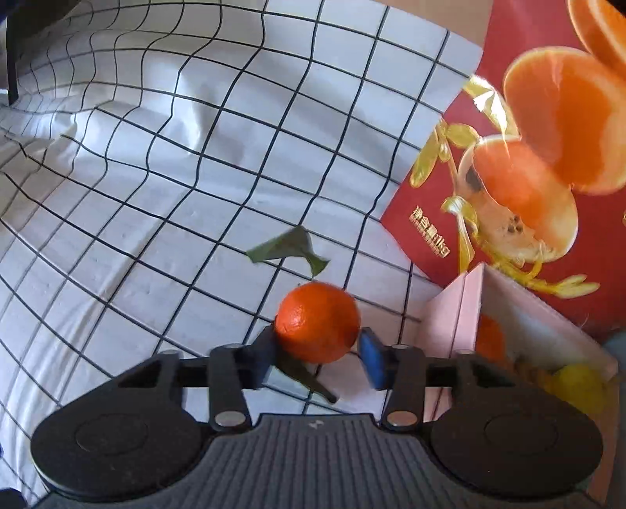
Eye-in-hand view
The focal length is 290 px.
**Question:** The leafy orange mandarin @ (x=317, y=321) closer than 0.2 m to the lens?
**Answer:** yes

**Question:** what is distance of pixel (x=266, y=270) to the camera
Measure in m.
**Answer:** 0.196 m from the camera.

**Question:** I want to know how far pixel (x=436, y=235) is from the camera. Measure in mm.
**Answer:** 194 mm from the camera.

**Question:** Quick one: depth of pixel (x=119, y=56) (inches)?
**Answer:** It's roughly 6.8 in from the lens.

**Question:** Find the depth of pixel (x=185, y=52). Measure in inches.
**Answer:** That's 7.0 in.

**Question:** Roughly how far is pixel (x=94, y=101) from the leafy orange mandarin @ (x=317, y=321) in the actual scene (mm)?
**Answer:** Around 299 mm.

